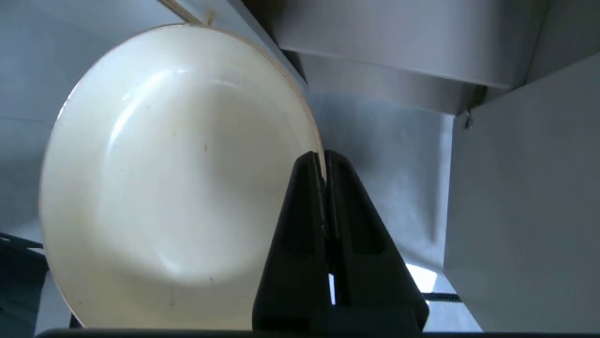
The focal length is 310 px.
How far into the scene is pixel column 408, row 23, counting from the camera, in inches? Approximately 19.1 in.
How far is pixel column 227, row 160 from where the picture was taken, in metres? Approximately 0.193 m.
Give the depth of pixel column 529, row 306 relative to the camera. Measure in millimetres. Approximately 359 mm.
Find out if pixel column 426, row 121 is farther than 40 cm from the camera Yes.
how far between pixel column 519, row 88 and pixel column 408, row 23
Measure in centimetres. Approximately 18.9 cm.
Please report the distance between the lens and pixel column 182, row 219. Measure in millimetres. Approximately 199 mm.
